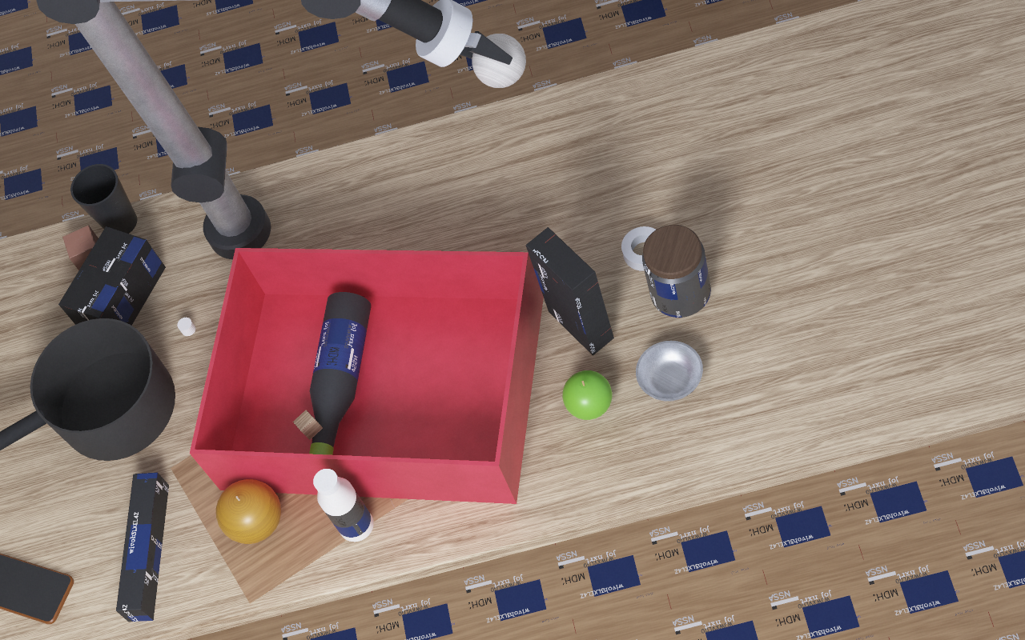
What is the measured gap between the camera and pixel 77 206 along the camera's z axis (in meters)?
3.71

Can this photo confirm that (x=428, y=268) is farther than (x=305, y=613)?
No

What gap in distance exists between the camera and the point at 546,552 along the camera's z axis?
315.5 cm

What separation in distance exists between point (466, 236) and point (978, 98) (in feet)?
2.37

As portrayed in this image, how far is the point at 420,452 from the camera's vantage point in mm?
2312

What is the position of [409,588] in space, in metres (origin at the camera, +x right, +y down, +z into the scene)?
(-0.184, 0.479, 3.170)

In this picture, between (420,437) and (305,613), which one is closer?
(420,437)

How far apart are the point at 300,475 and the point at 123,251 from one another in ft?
1.46

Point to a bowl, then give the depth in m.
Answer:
(669,370), 2.302 m

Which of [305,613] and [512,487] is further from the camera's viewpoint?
[305,613]

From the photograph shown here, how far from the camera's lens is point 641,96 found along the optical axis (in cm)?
252.1

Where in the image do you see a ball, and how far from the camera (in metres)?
(500,70), 2.165 metres

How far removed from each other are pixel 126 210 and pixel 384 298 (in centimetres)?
40.8

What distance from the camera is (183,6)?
3.93 m

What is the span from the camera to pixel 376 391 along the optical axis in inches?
93.18

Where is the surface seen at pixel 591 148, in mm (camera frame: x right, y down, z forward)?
(111, -241, 2494)

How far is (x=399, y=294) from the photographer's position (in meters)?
2.42

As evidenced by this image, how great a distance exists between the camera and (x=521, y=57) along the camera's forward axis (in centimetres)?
217.6

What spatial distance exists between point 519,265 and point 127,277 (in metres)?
0.56
